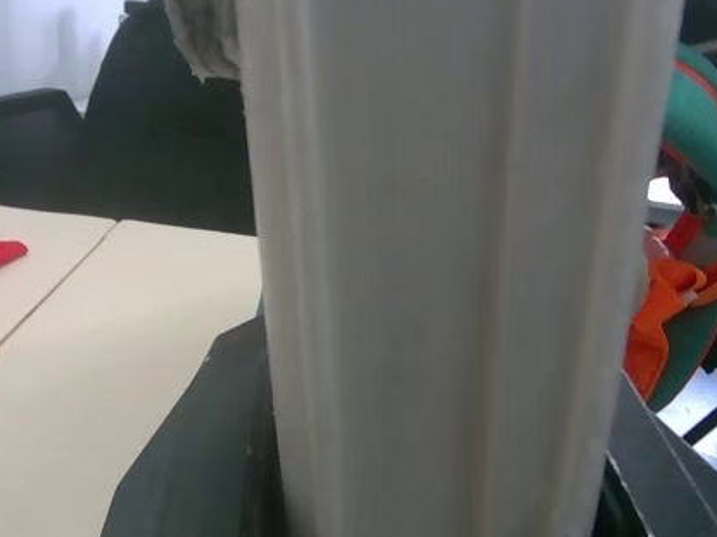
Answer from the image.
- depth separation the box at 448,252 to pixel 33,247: 0.51 metres.
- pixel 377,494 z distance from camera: 0.06 metres.
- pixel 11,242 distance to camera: 0.56 metres.
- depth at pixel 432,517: 0.06 metres.
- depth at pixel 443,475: 0.06 metres.
